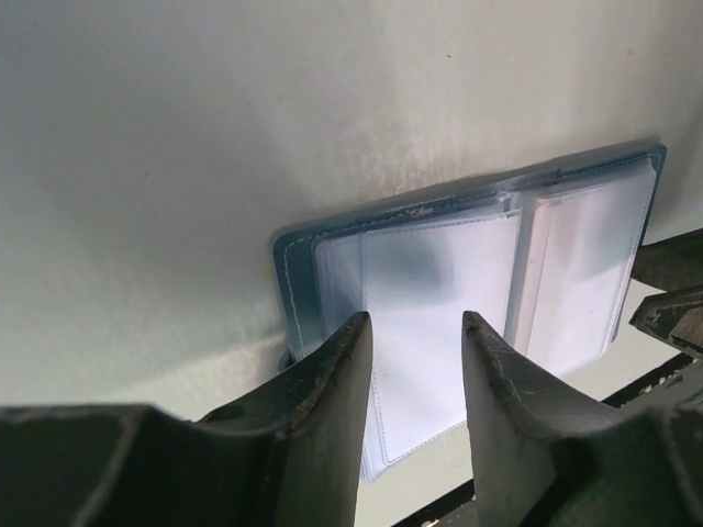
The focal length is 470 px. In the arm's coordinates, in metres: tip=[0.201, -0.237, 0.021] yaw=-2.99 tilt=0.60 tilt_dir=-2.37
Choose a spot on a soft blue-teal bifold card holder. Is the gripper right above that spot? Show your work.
Soft blue-teal bifold card holder: pixel (509, 246)
Going straight down, the gripper lands at: (404, 310)
Gap right in the picture ~ 0.040 m
Gap up in the picture ~ 0.013 m
Picture right, in the arm's axes = (cos(yaw), sin(yaw)) = (cos(-2.99), sin(-2.99)) = (-0.989, -0.151)
Picture up, in the arm's axes = (-sin(yaw), cos(yaw)) = (0.151, -0.989)
Move = gap right * picture right + gap up * picture up = 0.040 * (-0.989, -0.151) + 0.013 * (0.151, -0.989) = (-0.038, -0.019) m
Goal = tip + move = (0.201, -0.237) + (-0.038, -0.019) = (0.163, -0.256) m
Distance to move = sqrt((-0.038)**2 + (-0.019)**2) = 0.042 m
Lined up (within 0.02 m)? 0.042 >= 0.02, so no
